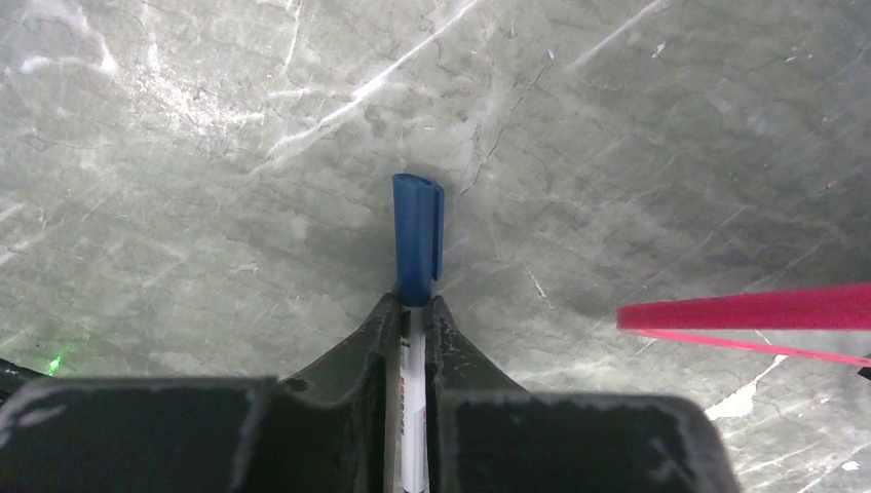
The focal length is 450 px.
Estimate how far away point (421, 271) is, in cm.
13.5
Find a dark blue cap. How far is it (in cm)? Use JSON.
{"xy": [418, 194], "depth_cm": 12.2}
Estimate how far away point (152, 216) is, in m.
0.13
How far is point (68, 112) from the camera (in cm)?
11.9
